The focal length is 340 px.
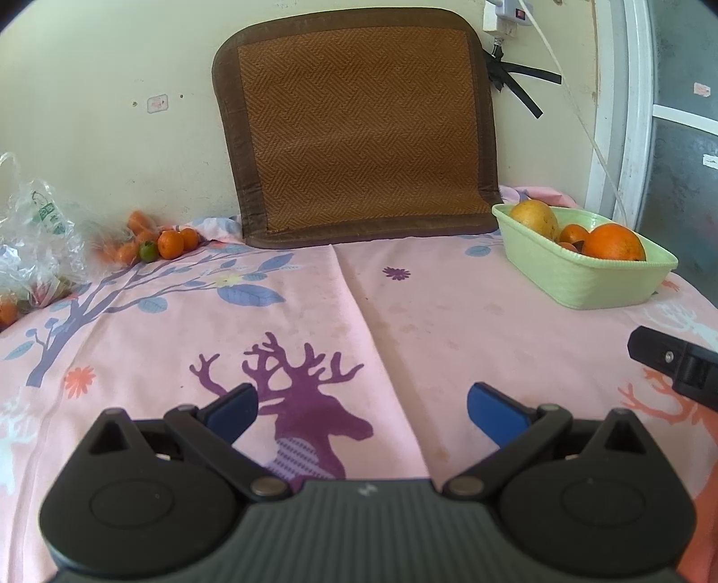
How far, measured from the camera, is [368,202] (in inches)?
17.92

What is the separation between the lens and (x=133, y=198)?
40.0 centimetres

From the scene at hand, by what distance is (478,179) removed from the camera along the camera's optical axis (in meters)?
0.473

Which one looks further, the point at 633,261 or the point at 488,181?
the point at 488,181

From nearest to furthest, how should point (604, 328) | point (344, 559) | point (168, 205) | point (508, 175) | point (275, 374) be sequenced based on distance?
point (344, 559) → point (275, 374) → point (604, 328) → point (168, 205) → point (508, 175)

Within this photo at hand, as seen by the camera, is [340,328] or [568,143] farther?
[568,143]

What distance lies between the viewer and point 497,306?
0.843 ft

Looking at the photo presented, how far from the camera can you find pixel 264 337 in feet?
0.744

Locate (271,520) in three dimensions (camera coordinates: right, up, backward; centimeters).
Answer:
(-1.7, -3.8, -4.9)

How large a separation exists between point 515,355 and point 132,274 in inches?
16.18

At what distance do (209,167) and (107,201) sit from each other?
0.183m

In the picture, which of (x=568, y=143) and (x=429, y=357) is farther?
(x=568, y=143)

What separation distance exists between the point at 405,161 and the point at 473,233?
0.140 m

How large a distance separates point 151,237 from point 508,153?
0.572 m

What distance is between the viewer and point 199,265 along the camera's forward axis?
1.148ft

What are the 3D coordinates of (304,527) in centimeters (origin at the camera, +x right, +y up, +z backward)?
(-1.1, -3.8, -4.9)

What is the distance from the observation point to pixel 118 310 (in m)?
0.258

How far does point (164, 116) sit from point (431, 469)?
0.516 m

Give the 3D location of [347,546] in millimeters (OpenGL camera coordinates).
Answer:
(-3, -39, -45)

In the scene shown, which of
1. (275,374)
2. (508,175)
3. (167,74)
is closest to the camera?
(275,374)

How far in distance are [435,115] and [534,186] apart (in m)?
0.230

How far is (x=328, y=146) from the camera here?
0.416m

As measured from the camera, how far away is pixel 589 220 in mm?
353
